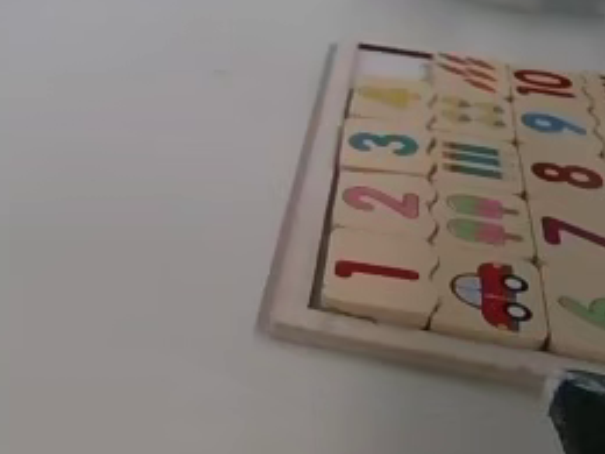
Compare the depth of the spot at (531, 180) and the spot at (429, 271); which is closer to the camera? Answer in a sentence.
Comparing the spot at (531, 180) and the spot at (429, 271), the smaller distance from the camera belongs to the spot at (429, 271).
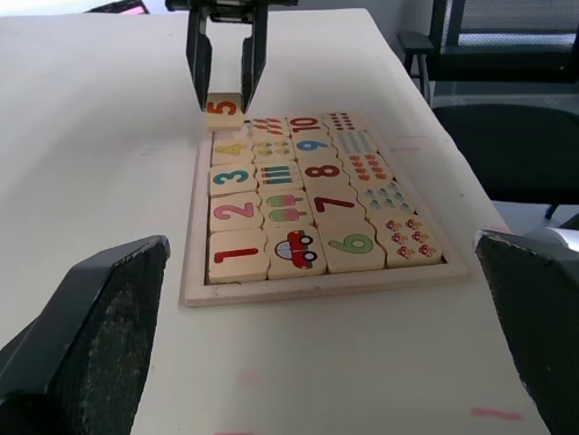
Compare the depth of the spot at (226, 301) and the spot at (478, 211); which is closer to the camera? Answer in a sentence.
Comparing the spot at (226, 301) and the spot at (478, 211), the smaller distance from the camera belongs to the spot at (226, 301).
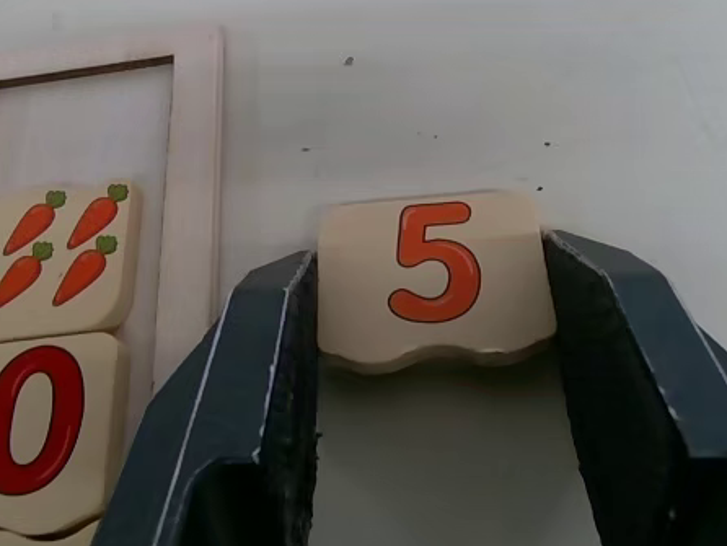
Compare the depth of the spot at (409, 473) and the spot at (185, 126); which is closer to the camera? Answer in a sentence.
Comparing the spot at (409, 473) and the spot at (185, 126), the smaller distance from the camera belongs to the spot at (409, 473).
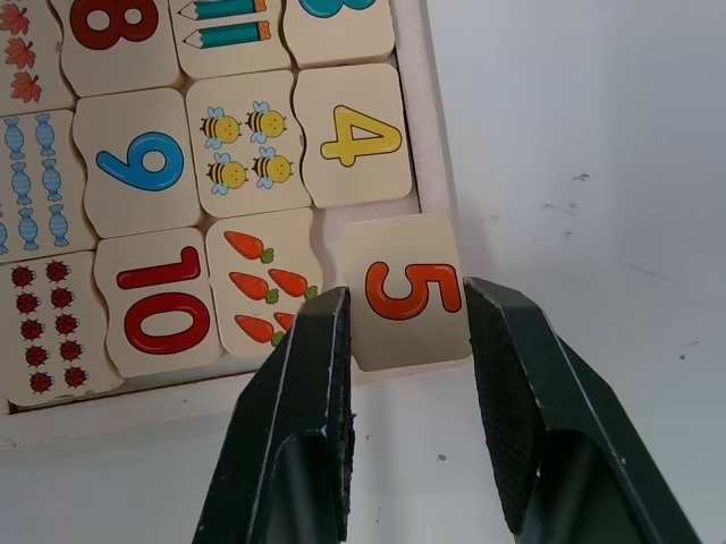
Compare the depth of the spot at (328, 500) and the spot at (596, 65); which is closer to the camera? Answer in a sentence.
Comparing the spot at (328, 500) and the spot at (596, 65), the smaller distance from the camera belongs to the spot at (328, 500).
